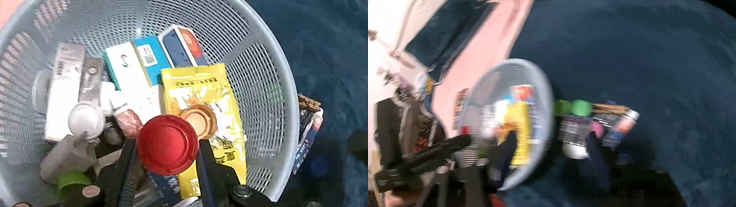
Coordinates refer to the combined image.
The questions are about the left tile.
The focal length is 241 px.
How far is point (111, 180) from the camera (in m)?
0.083
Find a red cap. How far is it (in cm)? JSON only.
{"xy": [168, 144], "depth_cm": 11.3}
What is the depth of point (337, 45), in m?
0.351
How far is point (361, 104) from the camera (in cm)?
32.2
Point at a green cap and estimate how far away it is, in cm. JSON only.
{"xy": [71, 180], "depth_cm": 16.6}
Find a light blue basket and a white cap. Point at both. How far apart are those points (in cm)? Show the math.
Light blue basket: at (272, 67), depth ~ 21.1 cm
White cap: at (86, 119), depth ~ 19.0 cm
Difference across the image ~ 17.1 cm
Depth difference = 21.1 - 19.0 = 2.1 cm
Total distance = sqrt(difference across the image**2 + depth difference**2) = sqrt(17.1**2 + 2.1**2) = 17.2 cm
